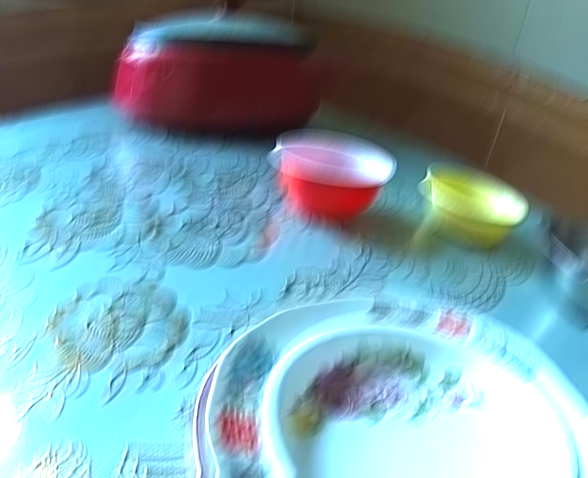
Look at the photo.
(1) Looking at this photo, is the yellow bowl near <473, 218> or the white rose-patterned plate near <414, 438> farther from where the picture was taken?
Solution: The yellow bowl.
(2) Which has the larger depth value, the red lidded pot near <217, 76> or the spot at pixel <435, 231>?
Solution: The red lidded pot near <217, 76>.
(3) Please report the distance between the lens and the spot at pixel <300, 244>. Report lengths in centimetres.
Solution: 42.1 cm.
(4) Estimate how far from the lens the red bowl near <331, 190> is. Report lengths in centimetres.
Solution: 43.9 cm.
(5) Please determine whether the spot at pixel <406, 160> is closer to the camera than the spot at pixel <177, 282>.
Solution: No.
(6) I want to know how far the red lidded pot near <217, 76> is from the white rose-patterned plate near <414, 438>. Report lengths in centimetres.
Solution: 55.5 cm.
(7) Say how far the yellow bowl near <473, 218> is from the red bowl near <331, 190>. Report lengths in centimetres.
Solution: 14.8 cm.
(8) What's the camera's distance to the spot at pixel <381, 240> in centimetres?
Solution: 45.5 cm.
